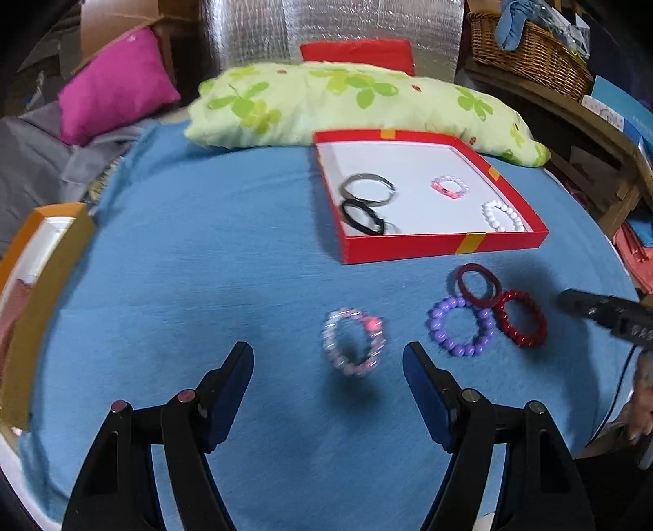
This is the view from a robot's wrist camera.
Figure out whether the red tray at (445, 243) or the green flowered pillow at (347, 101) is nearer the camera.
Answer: red tray
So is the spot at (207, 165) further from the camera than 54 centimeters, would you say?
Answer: no
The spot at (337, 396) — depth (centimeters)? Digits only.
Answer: 15.4
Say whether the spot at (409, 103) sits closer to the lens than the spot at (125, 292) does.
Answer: no
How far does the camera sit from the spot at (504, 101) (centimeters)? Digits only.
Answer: 69.4
